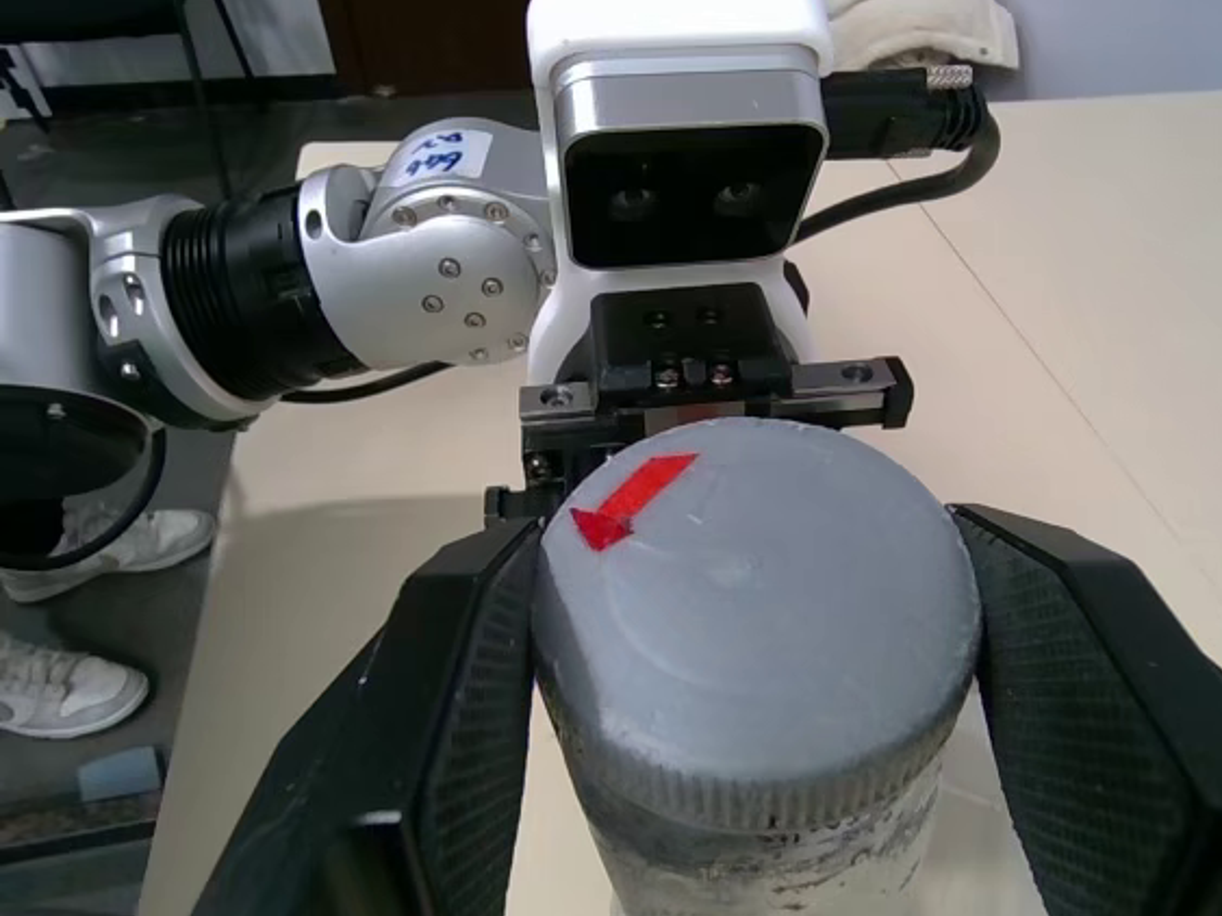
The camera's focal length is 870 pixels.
Grasp planning: width of the round grey ribbed screw lid? Answer in cm.

4.5 cm

How far from the camera would you say the round grey ribbed screw lid is? Answer in cm.

8.8 cm

